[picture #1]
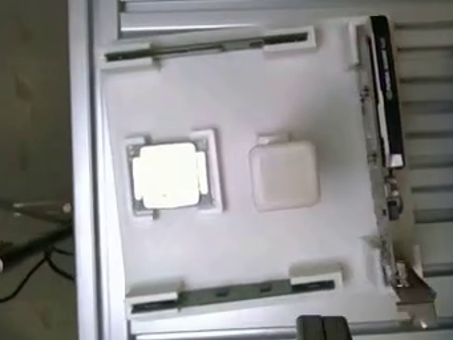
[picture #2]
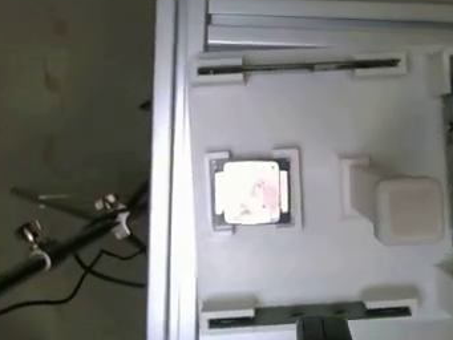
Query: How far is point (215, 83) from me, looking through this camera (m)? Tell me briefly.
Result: 0.360 metres.
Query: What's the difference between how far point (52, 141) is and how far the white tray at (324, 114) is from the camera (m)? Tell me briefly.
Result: That's about 0.907 metres.
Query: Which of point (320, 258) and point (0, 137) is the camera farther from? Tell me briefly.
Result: Point (0, 137), by depth.
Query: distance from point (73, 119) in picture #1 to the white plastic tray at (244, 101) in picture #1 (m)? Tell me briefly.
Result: Roughly 0.123 metres in a straight line.
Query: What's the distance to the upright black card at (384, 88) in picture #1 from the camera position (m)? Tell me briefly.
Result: I'd estimate 0.285 metres.
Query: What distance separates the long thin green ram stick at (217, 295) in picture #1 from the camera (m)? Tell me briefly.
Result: The long thin green ram stick at (217, 295) in picture #1 sits about 0.359 metres away.
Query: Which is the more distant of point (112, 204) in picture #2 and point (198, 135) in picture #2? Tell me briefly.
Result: Point (112, 204) in picture #2 is further away.
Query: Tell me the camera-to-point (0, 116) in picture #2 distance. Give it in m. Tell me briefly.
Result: It's roughly 1.278 metres from the lens.
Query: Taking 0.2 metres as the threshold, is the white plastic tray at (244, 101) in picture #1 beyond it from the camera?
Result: Yes
